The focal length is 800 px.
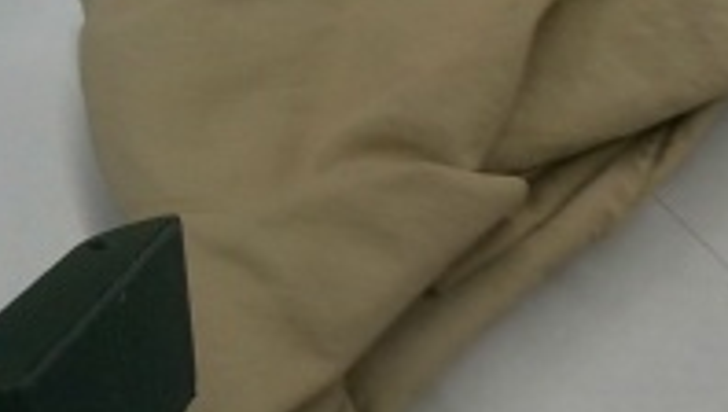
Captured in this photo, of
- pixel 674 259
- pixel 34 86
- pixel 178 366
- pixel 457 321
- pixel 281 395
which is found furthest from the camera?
pixel 34 86

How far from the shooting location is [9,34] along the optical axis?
0.276 metres

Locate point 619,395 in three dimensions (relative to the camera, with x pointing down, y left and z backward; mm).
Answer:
(44, -59, -180)

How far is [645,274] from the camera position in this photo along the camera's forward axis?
0.200 metres

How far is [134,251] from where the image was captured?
88 mm

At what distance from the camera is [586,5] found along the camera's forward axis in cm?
18.5

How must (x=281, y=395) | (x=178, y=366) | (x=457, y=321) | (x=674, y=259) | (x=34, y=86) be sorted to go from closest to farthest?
(x=178, y=366) → (x=281, y=395) → (x=457, y=321) → (x=674, y=259) → (x=34, y=86)

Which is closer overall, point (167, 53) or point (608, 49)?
point (608, 49)

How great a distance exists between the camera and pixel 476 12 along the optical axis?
0.692 ft

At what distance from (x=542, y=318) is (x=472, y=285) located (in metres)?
0.029

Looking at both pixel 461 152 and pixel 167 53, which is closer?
pixel 461 152

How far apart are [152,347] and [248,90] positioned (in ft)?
0.388

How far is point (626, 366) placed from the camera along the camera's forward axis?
0.605 ft

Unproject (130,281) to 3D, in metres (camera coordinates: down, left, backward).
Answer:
(0.008, 0.023, -0.083)

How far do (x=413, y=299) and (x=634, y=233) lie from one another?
0.072 metres

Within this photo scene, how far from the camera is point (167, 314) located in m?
0.092

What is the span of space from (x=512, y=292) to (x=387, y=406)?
0.038 meters

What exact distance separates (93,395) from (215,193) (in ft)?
0.345

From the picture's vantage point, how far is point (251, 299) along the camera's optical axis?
153mm

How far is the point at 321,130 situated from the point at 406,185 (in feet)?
0.143

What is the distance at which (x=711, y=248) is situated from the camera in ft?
0.669

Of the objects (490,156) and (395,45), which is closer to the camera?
(490,156)

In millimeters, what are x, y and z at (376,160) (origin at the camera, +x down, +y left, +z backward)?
(-10, -3, -175)
